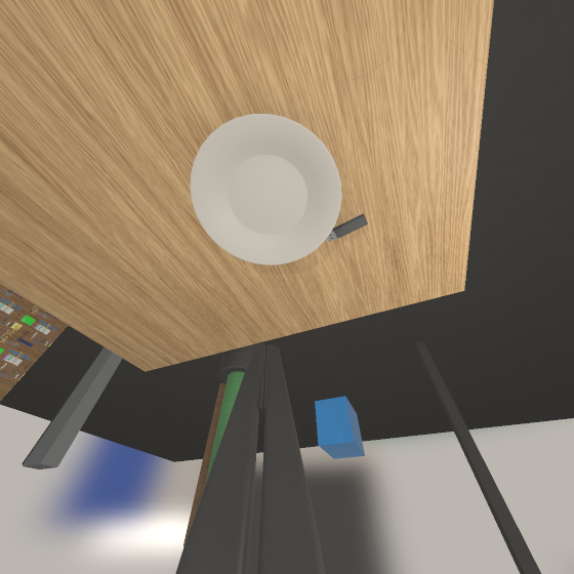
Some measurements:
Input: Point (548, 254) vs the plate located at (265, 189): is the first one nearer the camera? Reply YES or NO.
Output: NO.
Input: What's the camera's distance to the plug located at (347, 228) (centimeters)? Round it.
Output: About 29 cm.
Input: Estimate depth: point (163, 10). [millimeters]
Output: About 178 mm.
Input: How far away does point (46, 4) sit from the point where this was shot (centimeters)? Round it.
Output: About 18 cm.
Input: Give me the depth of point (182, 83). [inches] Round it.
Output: About 8 in.
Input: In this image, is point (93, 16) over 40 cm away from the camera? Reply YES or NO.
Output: NO.
